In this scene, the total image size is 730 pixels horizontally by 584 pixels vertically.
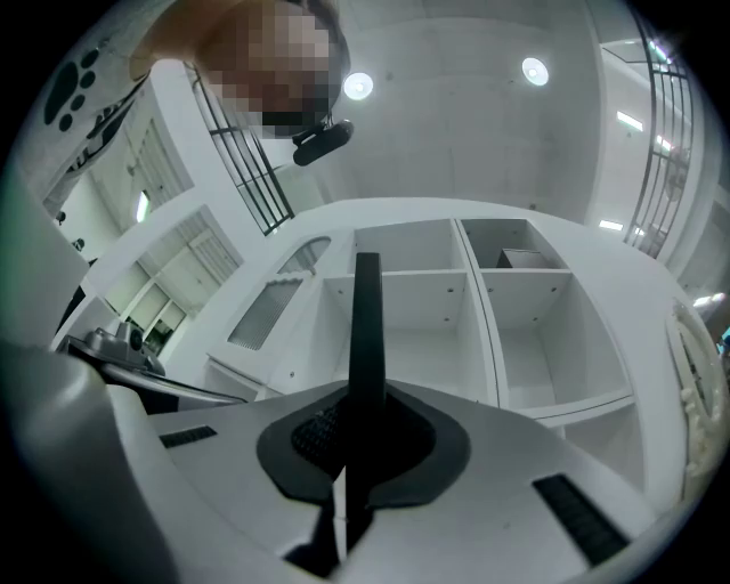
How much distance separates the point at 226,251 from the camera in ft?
6.457

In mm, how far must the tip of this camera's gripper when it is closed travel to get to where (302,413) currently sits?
51

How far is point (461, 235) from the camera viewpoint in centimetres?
50.6

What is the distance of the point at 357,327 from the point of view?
9.6 centimetres

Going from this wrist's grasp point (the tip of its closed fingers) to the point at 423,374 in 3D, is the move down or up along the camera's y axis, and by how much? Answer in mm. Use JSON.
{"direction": "down", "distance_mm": 186}

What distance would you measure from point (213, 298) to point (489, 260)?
7.191 ft

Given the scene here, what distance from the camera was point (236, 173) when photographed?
1991mm

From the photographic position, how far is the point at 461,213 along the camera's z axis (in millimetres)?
1208

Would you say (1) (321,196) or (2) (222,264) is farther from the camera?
(1) (321,196)

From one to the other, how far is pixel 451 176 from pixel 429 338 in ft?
11.393

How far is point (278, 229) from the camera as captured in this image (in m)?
2.483

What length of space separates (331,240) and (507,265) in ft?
2.049

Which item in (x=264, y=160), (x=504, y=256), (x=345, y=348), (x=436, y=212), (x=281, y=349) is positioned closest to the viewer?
(x=281, y=349)

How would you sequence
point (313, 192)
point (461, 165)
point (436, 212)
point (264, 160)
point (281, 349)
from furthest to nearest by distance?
point (313, 192) > point (461, 165) > point (264, 160) > point (436, 212) > point (281, 349)

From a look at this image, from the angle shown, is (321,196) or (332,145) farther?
(321,196)

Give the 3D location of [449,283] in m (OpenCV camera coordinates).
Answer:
(0.204, -0.024, 0.417)

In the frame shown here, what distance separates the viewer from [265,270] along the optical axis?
139.3 cm

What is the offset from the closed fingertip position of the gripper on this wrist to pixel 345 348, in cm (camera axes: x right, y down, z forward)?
(-8.0, 14.6, 49.8)

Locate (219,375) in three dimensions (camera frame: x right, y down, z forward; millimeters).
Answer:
(-442, 245, 391)

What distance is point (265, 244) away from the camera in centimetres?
207.0

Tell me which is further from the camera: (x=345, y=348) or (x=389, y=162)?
(x=389, y=162)

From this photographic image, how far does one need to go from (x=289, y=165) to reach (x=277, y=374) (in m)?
4.135

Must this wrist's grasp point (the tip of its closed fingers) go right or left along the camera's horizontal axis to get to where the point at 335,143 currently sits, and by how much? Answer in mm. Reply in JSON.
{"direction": "left", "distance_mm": 40}

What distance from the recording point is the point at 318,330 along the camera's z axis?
0.482 m

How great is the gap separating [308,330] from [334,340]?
14.6 cm

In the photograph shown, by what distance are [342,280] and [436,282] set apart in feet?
0.847

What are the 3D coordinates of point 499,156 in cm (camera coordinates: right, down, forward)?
(230.3, -242.3, 218.1)
